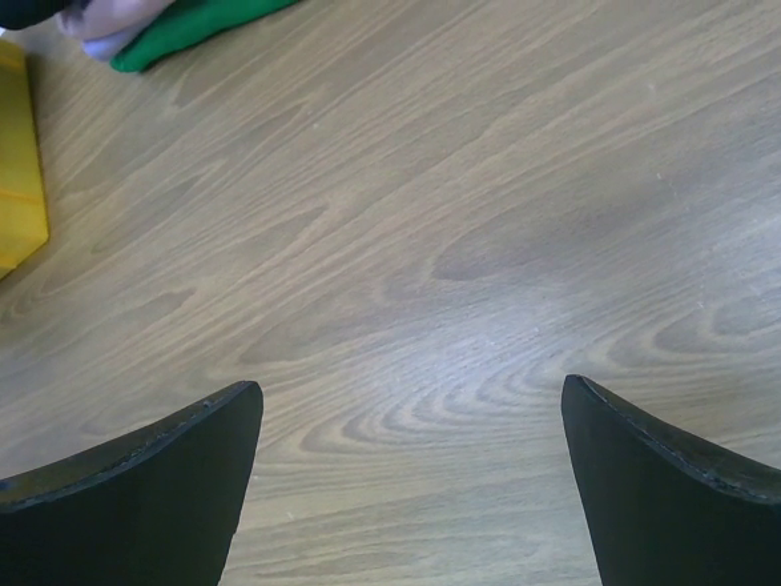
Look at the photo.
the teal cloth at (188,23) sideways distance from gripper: left 156 millimetres
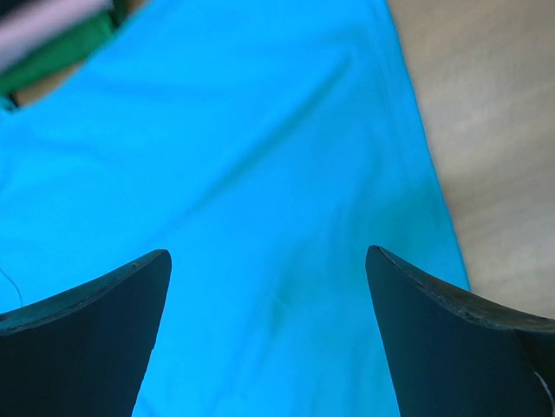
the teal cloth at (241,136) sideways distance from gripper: left 24 millimetres
